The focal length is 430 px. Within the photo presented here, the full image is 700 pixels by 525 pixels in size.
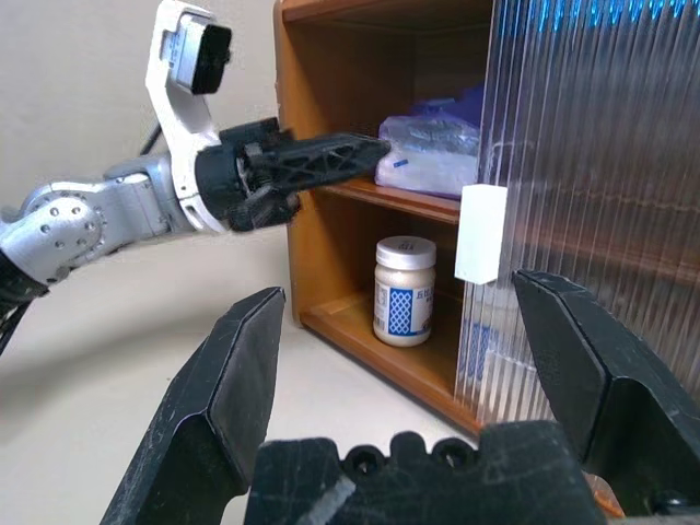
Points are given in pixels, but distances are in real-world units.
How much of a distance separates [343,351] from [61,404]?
0.244 metres

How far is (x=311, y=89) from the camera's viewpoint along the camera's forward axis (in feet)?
1.289

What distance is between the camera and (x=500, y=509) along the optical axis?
0.052m

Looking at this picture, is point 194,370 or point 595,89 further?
point 595,89

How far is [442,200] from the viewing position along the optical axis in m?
0.292

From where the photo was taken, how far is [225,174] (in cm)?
26.0

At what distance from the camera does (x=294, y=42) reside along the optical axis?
0.369 meters

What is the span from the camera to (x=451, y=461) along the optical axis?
61 millimetres

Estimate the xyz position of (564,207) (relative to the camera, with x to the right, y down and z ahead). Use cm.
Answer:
(11.4, -2.9, 22.2)

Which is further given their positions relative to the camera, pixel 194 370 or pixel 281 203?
pixel 281 203

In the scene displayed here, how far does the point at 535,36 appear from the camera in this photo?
206 mm

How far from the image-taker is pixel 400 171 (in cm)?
31.7

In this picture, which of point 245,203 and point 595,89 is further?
point 245,203

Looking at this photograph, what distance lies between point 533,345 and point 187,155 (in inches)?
9.17

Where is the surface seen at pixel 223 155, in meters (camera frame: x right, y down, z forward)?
(-0.074, -0.065, 0.261)

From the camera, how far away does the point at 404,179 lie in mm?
317

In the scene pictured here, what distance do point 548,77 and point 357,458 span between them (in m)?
0.213

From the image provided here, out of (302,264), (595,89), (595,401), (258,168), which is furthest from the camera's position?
(302,264)

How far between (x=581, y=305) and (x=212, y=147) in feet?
0.781

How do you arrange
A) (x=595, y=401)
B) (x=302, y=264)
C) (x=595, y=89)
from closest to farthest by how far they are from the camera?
(x=595, y=401), (x=595, y=89), (x=302, y=264)

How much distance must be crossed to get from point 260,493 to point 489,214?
211 millimetres

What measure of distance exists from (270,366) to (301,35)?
352 millimetres

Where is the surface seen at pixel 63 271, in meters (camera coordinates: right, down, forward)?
(-0.180, 0.006, 0.272)
